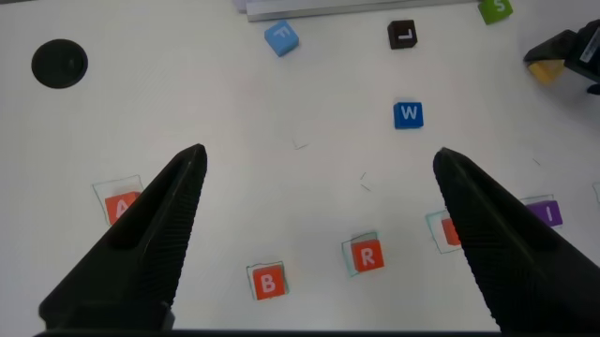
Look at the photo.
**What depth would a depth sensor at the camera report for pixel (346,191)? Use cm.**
Around 35.2cm.

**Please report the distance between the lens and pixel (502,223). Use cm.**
Around 8.0cm.

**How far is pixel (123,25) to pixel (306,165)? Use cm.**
Around 26.8cm.

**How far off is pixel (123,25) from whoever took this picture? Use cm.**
Around 35.0cm.

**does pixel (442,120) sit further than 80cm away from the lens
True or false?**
False.

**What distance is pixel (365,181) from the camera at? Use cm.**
Around 35.6cm.

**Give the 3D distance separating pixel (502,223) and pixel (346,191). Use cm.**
Around 27.2cm.

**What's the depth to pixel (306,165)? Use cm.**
Around 35.1cm.

